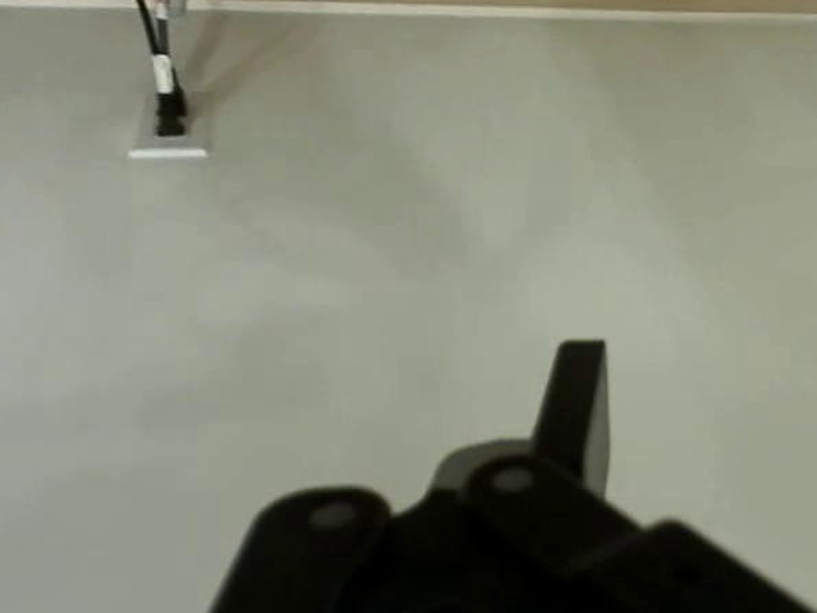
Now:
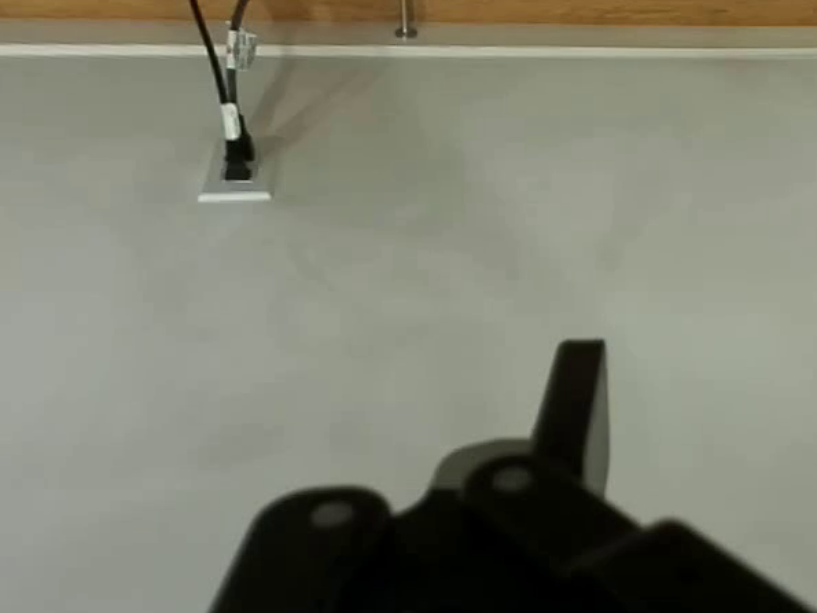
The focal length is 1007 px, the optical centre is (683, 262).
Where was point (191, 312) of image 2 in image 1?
[122, 273]
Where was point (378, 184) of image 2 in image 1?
[316, 144]
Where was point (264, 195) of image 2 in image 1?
[199, 152]
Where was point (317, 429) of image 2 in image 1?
[261, 392]
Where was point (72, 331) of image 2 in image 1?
out of view
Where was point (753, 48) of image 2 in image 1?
[696, 12]
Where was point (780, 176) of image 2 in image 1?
[726, 140]
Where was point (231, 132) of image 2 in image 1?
[164, 86]
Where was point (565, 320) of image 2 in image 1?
[513, 282]
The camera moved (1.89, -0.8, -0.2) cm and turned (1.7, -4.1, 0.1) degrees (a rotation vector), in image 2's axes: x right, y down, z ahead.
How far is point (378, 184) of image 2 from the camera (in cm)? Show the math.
Match in image 1: (316, 144)
Lens distortion: small
Without the rotation = (316, 144) rotated by (-1.7, 4.1, -0.1) degrees = (396, 177)
Shift in x = 396 - 378 = 18 px
Pixels from centre = 396 - 683 = -287 px
Depth = (focal length · move right - pixels from centre · move ahead) / shift = (1007 · 1.89 - (-287) · (-0.2)) / 18 = (1903.23 - 57.4) / 18 = 1845.83 / 18 = 102.5 cm
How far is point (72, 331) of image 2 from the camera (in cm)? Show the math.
Match in image 1: out of view, so can't triangulate
Estimated depth ≈ 83.3 cm
